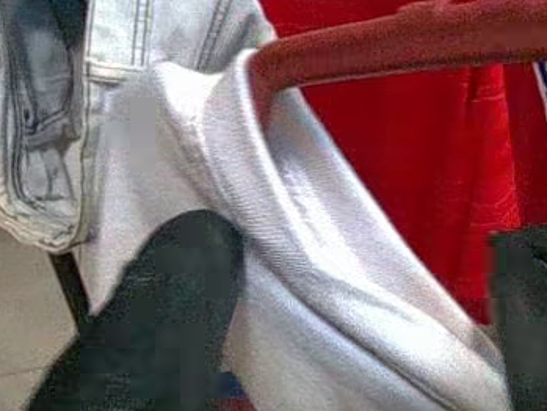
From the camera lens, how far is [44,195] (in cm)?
57.6

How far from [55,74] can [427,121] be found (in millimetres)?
337

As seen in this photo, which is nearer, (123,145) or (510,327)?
(510,327)

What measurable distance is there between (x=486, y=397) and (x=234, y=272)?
4.0 cm

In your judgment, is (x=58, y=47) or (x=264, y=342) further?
(x=58, y=47)

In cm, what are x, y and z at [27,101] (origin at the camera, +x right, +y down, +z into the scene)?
(-20.8, -8.9, 55.9)

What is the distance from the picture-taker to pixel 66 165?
0.607 metres

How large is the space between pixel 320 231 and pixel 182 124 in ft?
0.088

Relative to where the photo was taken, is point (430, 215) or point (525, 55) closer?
point (525, 55)

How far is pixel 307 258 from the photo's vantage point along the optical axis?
0.315 ft

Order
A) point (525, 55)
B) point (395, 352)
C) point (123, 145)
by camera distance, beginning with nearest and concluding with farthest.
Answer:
1. point (525, 55)
2. point (395, 352)
3. point (123, 145)

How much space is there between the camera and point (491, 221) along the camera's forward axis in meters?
0.489

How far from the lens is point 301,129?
96 millimetres

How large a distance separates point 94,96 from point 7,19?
0.185 m

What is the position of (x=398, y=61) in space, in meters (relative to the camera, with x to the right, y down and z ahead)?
(0.016, -0.018, 0.080)

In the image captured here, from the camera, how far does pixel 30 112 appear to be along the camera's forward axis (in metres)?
0.564

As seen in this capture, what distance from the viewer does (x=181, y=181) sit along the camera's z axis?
109mm

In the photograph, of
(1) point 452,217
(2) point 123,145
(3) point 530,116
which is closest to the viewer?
(2) point 123,145

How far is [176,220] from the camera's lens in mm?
95

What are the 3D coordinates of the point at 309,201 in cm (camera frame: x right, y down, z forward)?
(0.6, -0.1, 10.3)

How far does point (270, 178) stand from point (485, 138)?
0.403m

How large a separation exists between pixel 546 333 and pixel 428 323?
21mm

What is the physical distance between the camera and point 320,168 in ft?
0.314
